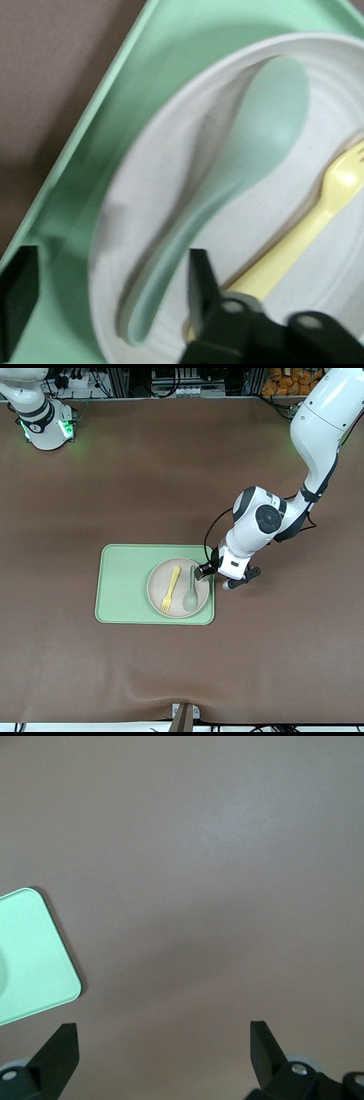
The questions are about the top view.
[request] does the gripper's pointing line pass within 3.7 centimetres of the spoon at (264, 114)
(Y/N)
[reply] N
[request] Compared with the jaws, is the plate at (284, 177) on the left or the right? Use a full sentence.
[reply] Relative to the gripper, the plate at (284, 177) is on the right.
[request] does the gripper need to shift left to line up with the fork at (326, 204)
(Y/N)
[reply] N
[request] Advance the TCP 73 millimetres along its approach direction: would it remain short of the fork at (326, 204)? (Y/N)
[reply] N
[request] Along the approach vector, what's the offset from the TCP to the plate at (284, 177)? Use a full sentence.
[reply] Depth-wise, along the approach, the plate at (284, 177) lies in front of the fingers by 0.05 metres.
